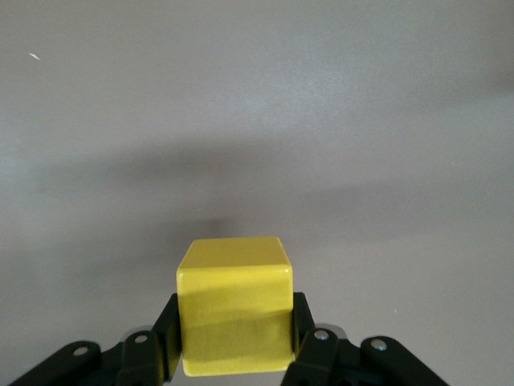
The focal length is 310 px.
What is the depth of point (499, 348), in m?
0.307
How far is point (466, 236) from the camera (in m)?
0.283
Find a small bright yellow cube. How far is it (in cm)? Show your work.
Location: (234, 281)
Endpoints: (179, 308), (293, 302)
Span in the image = √((293 - 179)² + (308 - 302)²) = 114 px
True span ≈ 4.9 cm
Depth = focal length · true span / span in the image = 310 · 4.9 / 114 = 13.3 cm
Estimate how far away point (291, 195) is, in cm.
27.0
